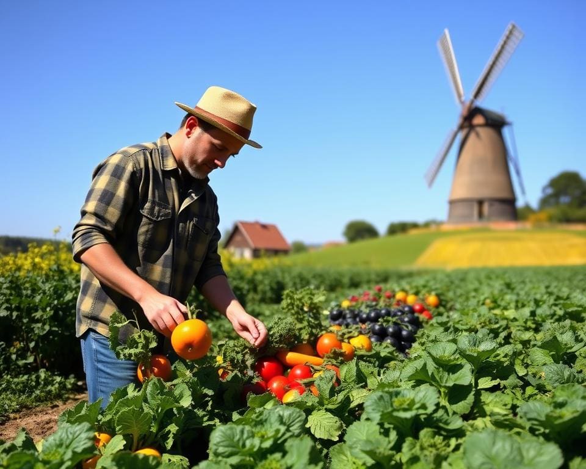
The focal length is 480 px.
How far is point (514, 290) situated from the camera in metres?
7.47

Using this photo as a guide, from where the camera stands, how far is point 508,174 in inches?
1886

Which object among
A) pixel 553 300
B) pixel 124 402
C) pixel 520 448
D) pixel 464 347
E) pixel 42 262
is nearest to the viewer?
pixel 520 448

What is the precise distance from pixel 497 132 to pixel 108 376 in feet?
163

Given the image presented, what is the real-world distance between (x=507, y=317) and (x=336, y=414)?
257cm

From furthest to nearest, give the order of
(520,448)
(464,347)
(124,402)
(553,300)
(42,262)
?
(42,262) > (553,300) > (464,347) > (124,402) > (520,448)

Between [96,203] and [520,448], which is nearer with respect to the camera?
[520,448]

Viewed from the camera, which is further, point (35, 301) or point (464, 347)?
point (35, 301)

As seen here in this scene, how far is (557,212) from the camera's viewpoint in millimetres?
79062

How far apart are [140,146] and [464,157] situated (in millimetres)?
48181

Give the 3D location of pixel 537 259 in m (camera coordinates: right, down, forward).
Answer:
(20.41, 2.06, 40.44)

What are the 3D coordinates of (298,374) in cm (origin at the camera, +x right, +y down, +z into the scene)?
(4, 85, 294)

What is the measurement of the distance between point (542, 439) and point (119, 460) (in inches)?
59.0

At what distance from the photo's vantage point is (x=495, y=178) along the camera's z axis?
154 ft

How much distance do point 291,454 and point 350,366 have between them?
100 cm

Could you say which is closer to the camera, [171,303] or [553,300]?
[171,303]

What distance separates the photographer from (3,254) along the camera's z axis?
256 inches

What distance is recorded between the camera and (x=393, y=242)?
53.8 m

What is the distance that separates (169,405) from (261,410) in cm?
43

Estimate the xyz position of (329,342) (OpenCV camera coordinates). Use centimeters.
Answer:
(25, 73, 330)

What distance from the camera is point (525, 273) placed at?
1564cm

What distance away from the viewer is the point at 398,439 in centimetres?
186

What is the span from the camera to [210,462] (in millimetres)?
1710
